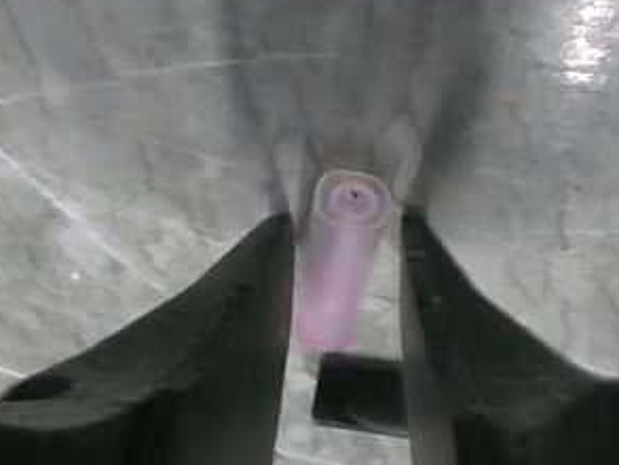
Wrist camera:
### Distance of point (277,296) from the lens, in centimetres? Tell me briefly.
From the lens, point (277,296) is about 13.3 cm away.

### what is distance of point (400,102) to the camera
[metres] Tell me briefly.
Point (400,102) sits 0.125 m from the camera.

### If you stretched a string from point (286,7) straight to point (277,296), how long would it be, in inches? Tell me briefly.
The segment joining point (286,7) and point (277,296) has a length of 1.8 in.

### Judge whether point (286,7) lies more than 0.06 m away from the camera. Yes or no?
yes

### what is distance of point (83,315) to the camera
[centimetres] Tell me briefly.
Point (83,315) lies at roughly 18.4 cm from the camera.

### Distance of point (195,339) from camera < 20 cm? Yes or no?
yes

